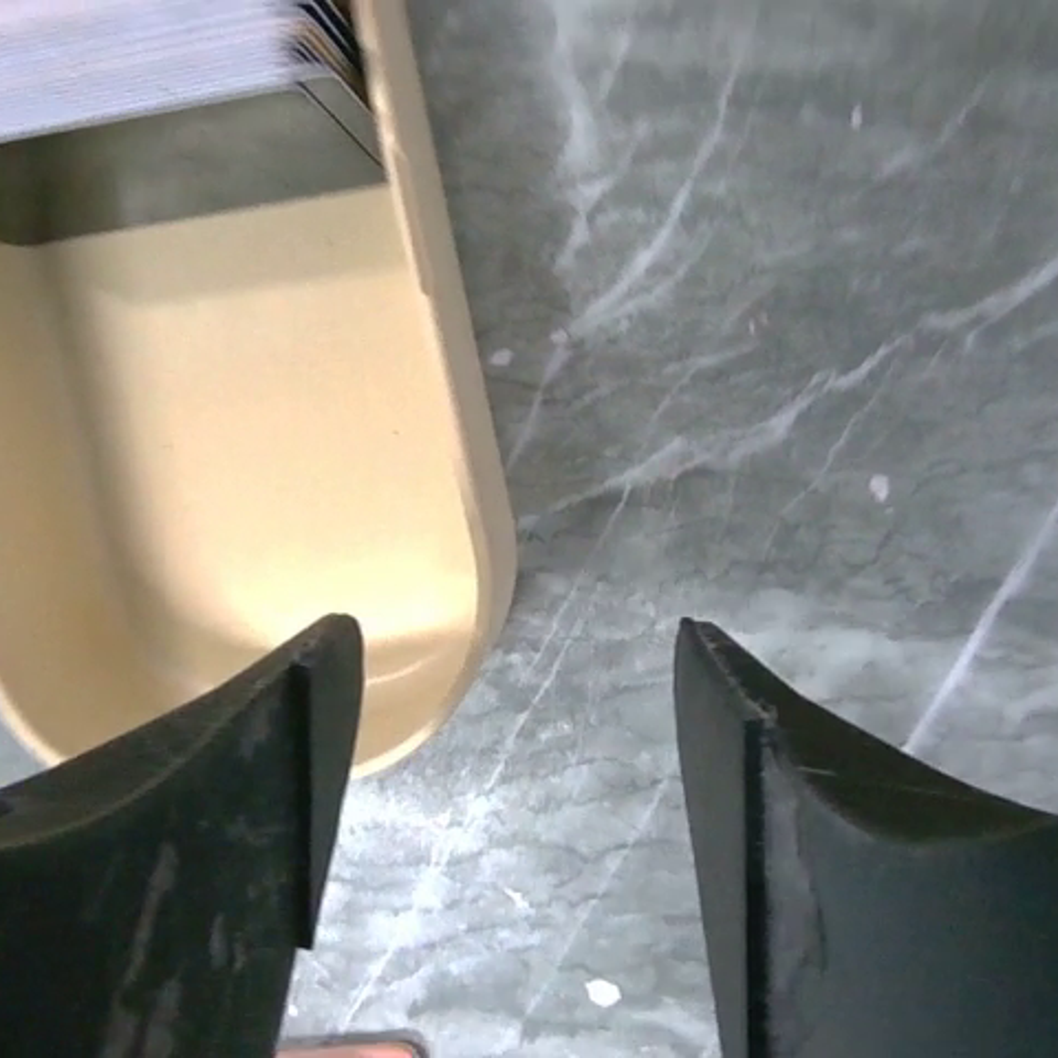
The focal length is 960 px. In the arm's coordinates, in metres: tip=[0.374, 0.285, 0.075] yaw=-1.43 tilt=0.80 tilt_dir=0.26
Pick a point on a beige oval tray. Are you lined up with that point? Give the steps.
Beige oval tray: at (208, 441)
Where the gripper would land if lowered straight down: (563, 585)
Gap right in the picture ≈ -0.078 m
Gap up in the picture ≈ 0.031 m
Picture right, in the arm's axes = (cos(yaw), sin(yaw)) = (cos(-1.43), sin(-1.43)) = (0.140, -0.990)
Picture up, in the arm's axes = (-sin(yaw), cos(yaw)) = (0.990, 0.140)
Move = gap right · picture right + gap up · picture up = -0.078 · (0.140, -0.990) + 0.031 · (0.990, 0.140) = (0.020, 0.082) m
Goal = tip + move = (0.374, 0.285) + (0.020, 0.082) = (0.394, 0.367) m
Length of the move = √(0.020² + 0.082²) = 0.084 m
Lined up (within 0.02 m)? 0.084 ≥ 0.02, so no
